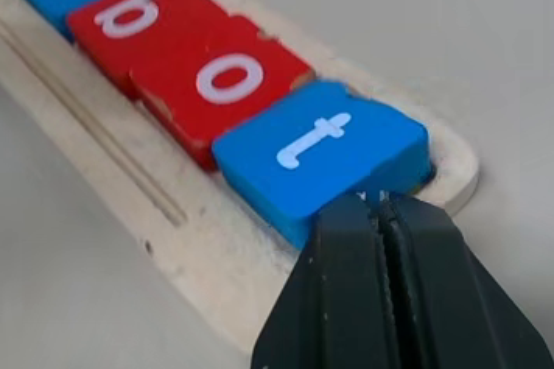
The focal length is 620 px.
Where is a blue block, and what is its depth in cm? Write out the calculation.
Location: (326, 144)
Opposite edges: (243, 196), (403, 115)
Apparent size = sqrt((403 - 243)^2 + (196 - 115)^2) = 179 px
Actual size ≈ 3.3 cm
Depth = focal length * actual size / apparent size = 620 * 3.3 / 179 = 11.4 cm
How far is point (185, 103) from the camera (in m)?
0.128
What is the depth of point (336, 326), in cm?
6.4
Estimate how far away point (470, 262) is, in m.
0.075
